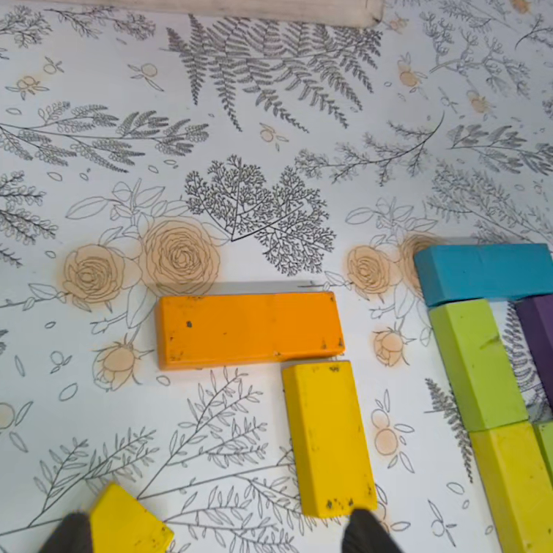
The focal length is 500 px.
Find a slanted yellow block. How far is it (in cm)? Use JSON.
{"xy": [128, 548], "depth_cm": 17.5}
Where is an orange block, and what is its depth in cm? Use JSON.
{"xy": [249, 329], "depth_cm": 22.1}
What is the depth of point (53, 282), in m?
0.215
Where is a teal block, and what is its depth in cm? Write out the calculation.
Pixel: (485, 272)
Endpoints: (485, 244), (491, 300)
Size in pixels = √((491 − 485)² + (300 − 244)²) = 56 px
Actual size ≈ 3.1 cm
Depth = focal length × actual size ÷ size in pixels = 500 × 3.1 ÷ 56 = 27.7 cm
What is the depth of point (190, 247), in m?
0.242
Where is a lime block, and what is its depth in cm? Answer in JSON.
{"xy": [478, 365], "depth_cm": 25.2}
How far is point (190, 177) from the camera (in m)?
0.255
